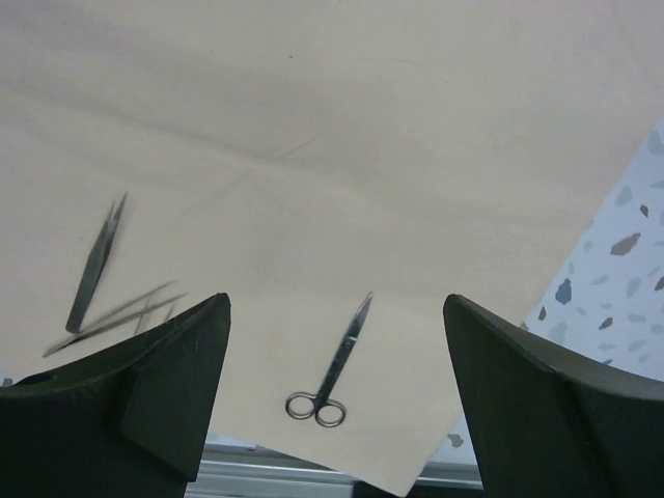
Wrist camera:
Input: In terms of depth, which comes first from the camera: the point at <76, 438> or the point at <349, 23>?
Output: the point at <76, 438>
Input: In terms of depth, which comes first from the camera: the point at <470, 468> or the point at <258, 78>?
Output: the point at <258, 78>
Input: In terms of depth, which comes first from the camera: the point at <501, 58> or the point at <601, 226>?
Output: the point at <501, 58>
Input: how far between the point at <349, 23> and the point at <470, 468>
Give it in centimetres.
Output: about 39.1 cm
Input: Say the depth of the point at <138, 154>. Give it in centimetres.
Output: about 25.9 cm
